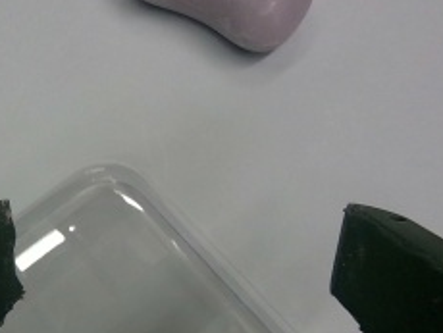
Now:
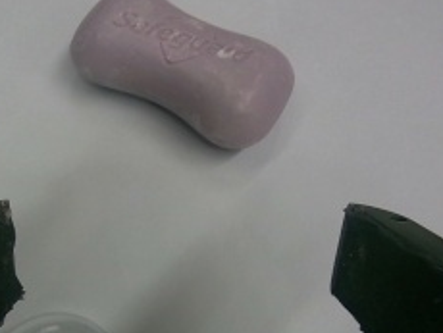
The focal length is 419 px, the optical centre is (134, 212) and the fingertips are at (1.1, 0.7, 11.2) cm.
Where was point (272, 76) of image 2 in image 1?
out of view
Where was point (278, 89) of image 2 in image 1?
out of view
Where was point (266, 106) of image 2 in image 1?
[289, 10]
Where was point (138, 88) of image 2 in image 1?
out of view
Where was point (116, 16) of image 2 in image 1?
out of view
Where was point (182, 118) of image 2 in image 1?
[212, 27]
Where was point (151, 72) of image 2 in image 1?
out of view
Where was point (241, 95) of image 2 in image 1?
out of view
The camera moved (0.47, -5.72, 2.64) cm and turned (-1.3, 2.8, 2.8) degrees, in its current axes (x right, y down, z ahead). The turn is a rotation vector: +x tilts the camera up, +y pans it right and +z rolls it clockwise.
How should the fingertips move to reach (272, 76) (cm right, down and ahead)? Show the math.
Same point in image 1: out of view, so can't triangulate
Estimated depth ≈ 16.0 cm
Right of the camera = (x - centre x) × depth / focal length = (272 - 134) × 16.0 / 419 = 5.3 cm
Down from the camera = (y - centre y) × depth / focal length = (76 - 212) × 16.0 / 419 = -5.2 cm
Offset = (right, down, depth) - fingertips = (5.3, -5.2, 16.0) - (1.1, 0.7, 11.2) = (4.2, -5.9, 4.8) cm
Between the fingers? no
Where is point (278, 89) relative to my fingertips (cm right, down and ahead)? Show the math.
Same point in image 1: out of view, so can't triangulate
Estimated depth ≈ 16.2 cm
Right of the camera = (x - centre x) × depth / focal length = (278 - 134) × 16.2 / 419 = 5.6 cm
Down from the camera = (y - centre y) × depth / focal length = (89 - 212) × 16.2 / 419 = -4.8 cm
Offset = (right, down, depth) - fingertips = (5.6, -4.8, 16.2) - (1.1, 0.7, 11.2) = (4.5, -5.5, 5.0) cm
Between the fingers? no
